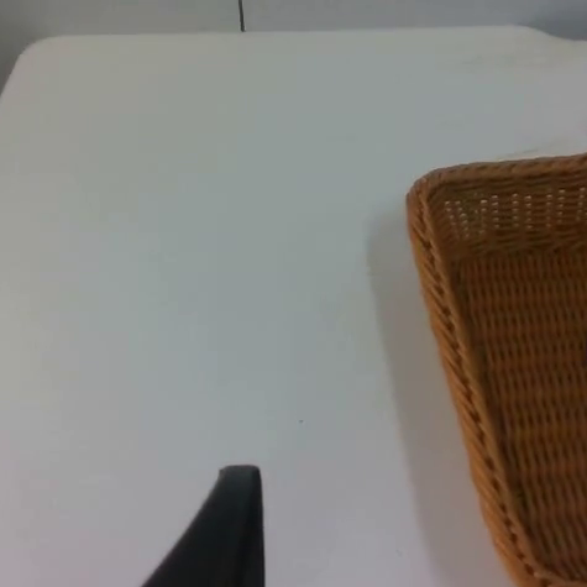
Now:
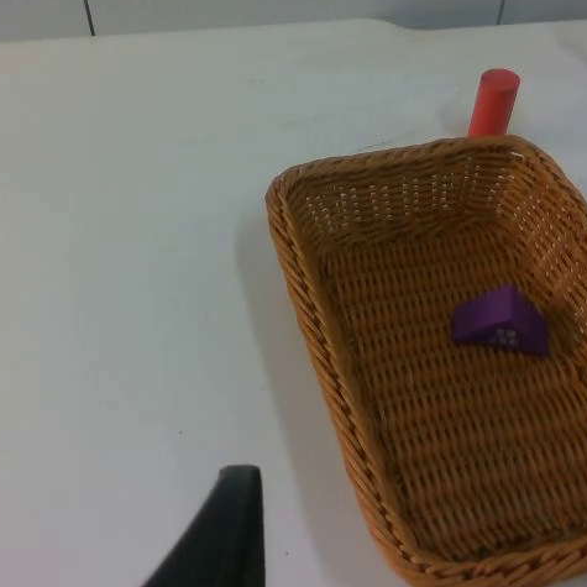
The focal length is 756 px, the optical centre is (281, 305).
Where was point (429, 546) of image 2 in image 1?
[547, 564]
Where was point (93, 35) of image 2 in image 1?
[242, 31]
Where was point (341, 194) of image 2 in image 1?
[482, 201]
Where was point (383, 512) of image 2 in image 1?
[508, 523]
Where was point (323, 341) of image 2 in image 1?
[455, 346]
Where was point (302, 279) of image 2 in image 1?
[438, 283]
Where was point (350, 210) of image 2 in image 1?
[489, 218]
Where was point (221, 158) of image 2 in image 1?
[360, 157]
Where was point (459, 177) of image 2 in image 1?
out of view
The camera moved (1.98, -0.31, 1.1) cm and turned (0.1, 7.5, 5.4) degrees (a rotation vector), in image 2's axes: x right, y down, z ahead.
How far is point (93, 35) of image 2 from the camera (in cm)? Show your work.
Match in image 1: (242, 31)
Lens distortion: small
With the camera's turn undone = (242, 31) rotated by (-0.1, -7.5, -5.4) degrees = (115, 37)
Shift in x = 115 − 93 = 22 px
Pixels from centre = 115 − 281 = -166 px
Depth = (focal length × move right − pixels from centre × move ahead) ÷ shift = (756 × 1.98 − (-166) × 1.1) ÷ 22 = (1496.88 − (-182.6)) ÷ 22 = 1679.48 ÷ 22 = 76.3 cm
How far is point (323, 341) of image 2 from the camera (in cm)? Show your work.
Match in image 1: (455, 346)
Lens distortion: small
With the camera's turn undone = (455, 346) rotated by (-0.1, -7.5, -5.4) degrees = (356, 335)
Shift in x = 356 − 323 = 33 px
Pixels from centre = 356 − 281 = 75 px
Depth = (focal length × move right − pixels from centre × move ahead) ÷ shift = (756 × 1.98 − 75 × 1.1) ÷ 33 = (1496.88 − 82.5) ÷ 33 = 1414.38 ÷ 33 = 42.9 cm
